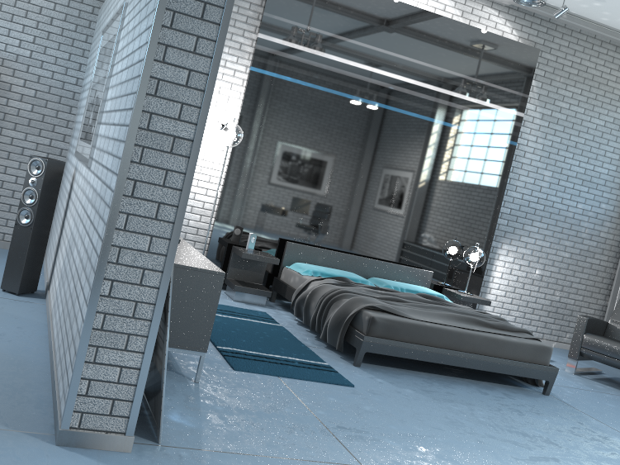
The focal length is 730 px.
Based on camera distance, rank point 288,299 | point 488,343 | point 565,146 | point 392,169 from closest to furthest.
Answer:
point 488,343, point 288,299, point 392,169, point 565,146

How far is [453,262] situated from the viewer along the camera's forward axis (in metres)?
8.75

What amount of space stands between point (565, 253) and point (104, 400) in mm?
7625

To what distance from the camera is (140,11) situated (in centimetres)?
352

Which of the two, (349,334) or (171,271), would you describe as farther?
(349,334)

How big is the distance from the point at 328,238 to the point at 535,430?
3445 millimetres

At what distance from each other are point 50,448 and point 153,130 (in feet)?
4.54

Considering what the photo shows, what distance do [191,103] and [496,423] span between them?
3.35 m

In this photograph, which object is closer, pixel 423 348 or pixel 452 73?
pixel 423 348

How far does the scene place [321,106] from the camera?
7.88 meters

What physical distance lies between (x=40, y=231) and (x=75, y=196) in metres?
0.66

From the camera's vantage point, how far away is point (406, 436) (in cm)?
439

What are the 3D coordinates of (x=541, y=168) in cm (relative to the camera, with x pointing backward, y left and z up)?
(-918, -285, 80)

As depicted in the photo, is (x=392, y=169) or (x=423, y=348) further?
(x=392, y=169)

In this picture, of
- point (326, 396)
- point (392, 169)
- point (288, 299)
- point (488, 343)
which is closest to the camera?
point (326, 396)

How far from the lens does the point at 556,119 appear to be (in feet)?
30.1

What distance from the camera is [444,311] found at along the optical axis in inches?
264

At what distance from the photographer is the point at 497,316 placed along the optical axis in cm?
717

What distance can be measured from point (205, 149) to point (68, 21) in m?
1.86

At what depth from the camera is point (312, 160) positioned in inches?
312

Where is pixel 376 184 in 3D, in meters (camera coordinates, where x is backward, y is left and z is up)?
(-8.25, -0.74, 0.54)

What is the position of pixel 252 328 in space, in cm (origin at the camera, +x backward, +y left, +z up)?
(-622, 49, -81)

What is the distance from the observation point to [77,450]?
3.06 metres
